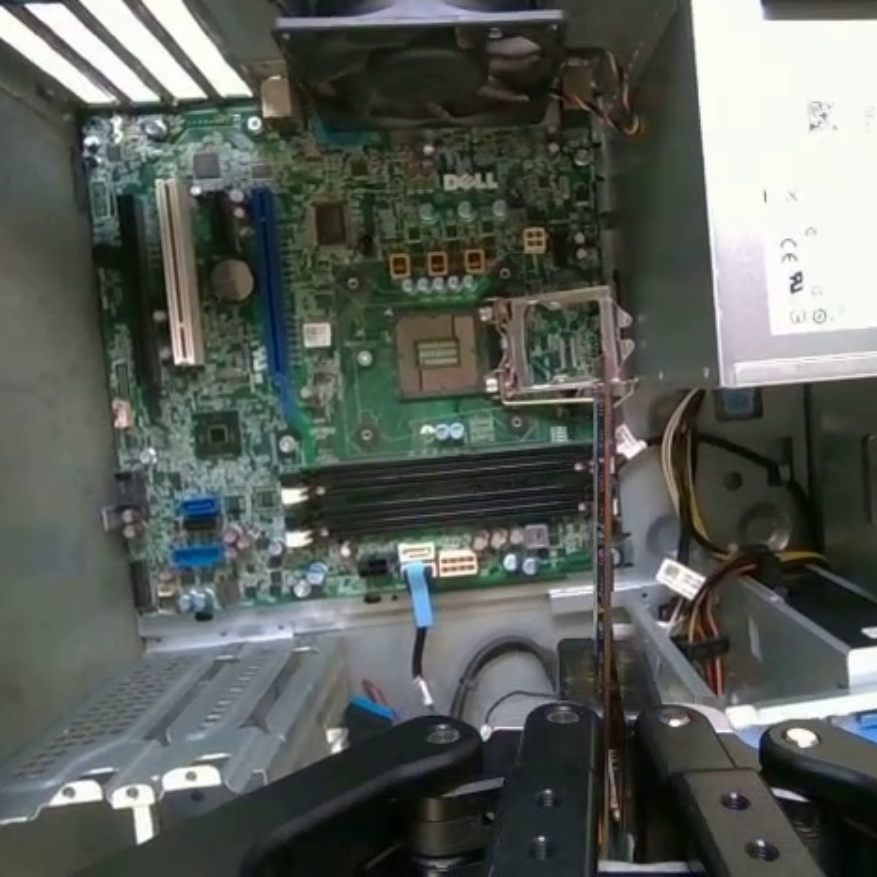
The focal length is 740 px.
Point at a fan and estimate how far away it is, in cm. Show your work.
Location: (425, 51)
Opposite edges: (289, 56), (563, 46)
Span in pixels = sqrt((563 - 289)^2 + (56 - 46)^2) = 274 px
Actual span ≈ 9.1 cm
Distance = focal length * actual span / span in pixels = 740 * 9.1 / 274 = 24.6 cm
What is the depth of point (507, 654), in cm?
39.5
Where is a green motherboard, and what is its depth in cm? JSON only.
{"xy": [329, 374], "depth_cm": 36.6}
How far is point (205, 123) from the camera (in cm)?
35.5
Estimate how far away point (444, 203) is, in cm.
36.7
